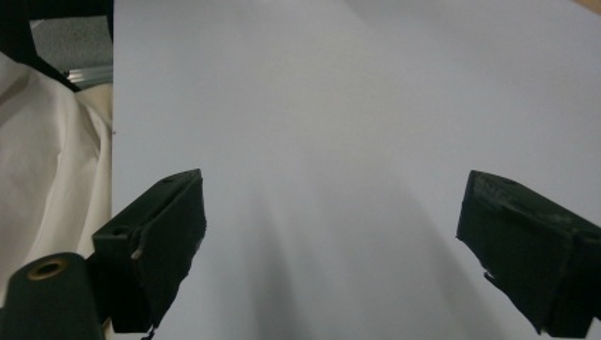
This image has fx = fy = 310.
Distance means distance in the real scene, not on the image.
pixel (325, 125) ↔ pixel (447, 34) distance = 18.0cm
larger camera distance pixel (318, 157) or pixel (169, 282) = pixel (318, 157)
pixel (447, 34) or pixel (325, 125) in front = pixel (325, 125)
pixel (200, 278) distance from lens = 16.0cm
